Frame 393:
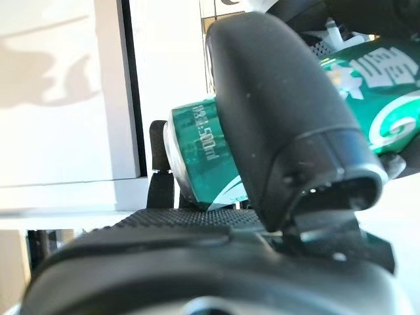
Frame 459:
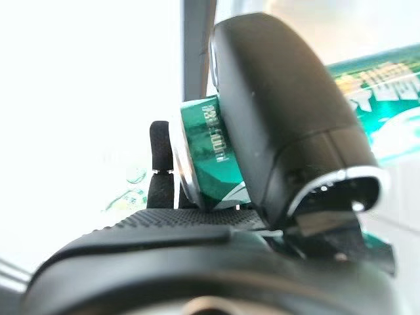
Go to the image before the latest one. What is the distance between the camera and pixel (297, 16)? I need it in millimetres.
157 millimeters
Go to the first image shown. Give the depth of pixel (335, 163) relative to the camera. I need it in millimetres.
42 millimeters
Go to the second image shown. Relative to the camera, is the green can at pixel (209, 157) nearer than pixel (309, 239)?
no
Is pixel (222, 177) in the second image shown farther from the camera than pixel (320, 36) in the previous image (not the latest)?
no
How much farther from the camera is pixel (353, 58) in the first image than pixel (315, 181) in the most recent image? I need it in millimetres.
70 millimeters
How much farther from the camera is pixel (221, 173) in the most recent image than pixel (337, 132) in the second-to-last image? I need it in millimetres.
37 millimeters
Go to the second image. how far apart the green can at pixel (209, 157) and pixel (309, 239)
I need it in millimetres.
45 millimeters
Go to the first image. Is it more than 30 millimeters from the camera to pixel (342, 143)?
yes
